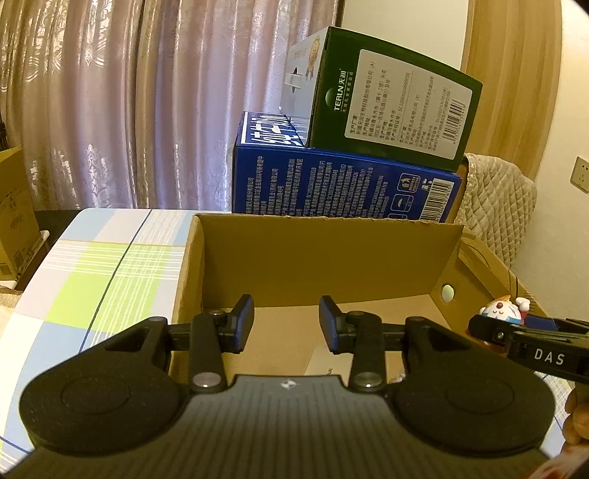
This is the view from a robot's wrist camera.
<question>What's the depth to point (147,227)?</question>
<answer>around 434 mm</answer>
<question>Which is the closer of the two, point (156,38) or point (364,371)?</question>
<answer>point (364,371)</answer>
<question>Check which of point (79,98) and point (340,275) is farther from the camera.</question>
<answer>point (79,98)</answer>
<question>Can you tell how far point (253,241) is from the camera?</question>
<answer>around 268 mm</answer>
<question>So how far away from us is point (410,31) in this picture?</question>
<answer>around 555 mm</answer>
<question>I'd like to know the distance between point (253,241) and point (156,38).</question>
<answer>around 1126 mm</answer>
<question>What is the distance between point (410,31) and point (147,227), measured point to point?</question>
<answer>around 814 mm</answer>
